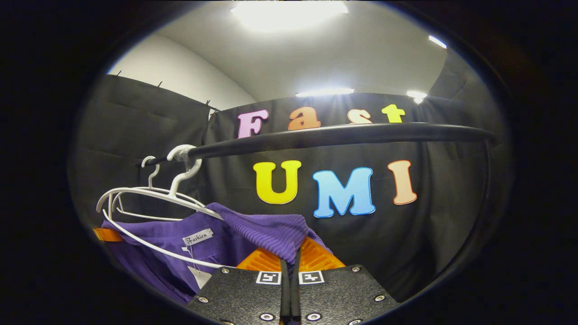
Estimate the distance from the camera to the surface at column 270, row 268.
8 cm
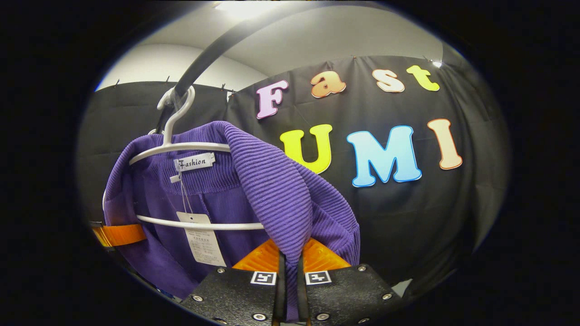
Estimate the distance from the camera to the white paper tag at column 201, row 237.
13 cm
